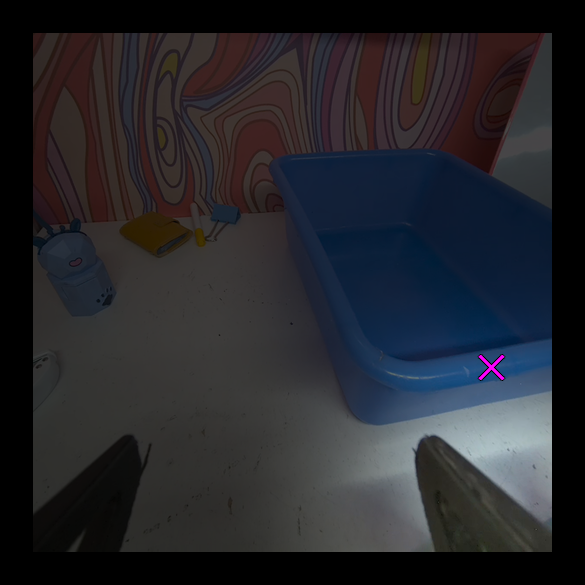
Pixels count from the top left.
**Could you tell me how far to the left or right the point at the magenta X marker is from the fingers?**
13.5 cm right.

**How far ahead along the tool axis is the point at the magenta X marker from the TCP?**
~8.0 cm.

